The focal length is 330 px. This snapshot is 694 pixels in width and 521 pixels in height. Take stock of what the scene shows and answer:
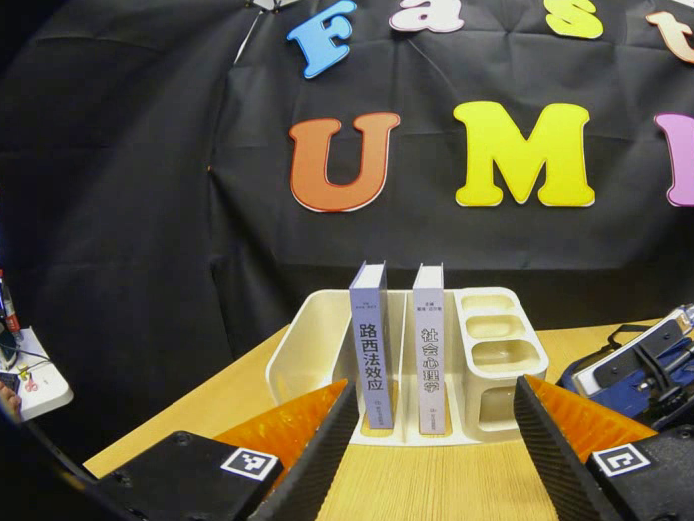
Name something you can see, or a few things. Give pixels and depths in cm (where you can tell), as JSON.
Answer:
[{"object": "wooden desk", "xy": [416, 507]}, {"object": "white-spined book", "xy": [428, 355], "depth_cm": 33.5}, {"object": "cream bookshelf", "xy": [496, 355], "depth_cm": 36.7}, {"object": "grey-blue book", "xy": [370, 355], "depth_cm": 34.0}]

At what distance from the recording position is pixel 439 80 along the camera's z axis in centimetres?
66.0

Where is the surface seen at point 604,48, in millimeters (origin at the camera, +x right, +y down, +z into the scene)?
(641, -682, 448)

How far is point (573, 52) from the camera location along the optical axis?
0.489 m

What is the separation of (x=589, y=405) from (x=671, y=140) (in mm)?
829

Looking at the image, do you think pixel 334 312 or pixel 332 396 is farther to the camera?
pixel 334 312

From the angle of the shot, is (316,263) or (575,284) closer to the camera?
(575,284)

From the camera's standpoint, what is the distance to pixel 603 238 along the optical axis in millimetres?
542

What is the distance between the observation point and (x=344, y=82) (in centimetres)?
74.2

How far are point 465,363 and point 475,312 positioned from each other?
112 millimetres

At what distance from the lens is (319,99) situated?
764 millimetres

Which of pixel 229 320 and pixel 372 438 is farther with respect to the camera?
pixel 229 320

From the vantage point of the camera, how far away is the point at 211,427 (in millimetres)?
354

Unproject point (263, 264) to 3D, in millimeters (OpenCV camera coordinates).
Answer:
(-236, 15, 865)

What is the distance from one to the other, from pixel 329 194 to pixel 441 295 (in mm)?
525

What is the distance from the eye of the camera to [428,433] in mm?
355

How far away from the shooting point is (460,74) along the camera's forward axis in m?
0.640

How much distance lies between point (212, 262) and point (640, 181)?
1.167m
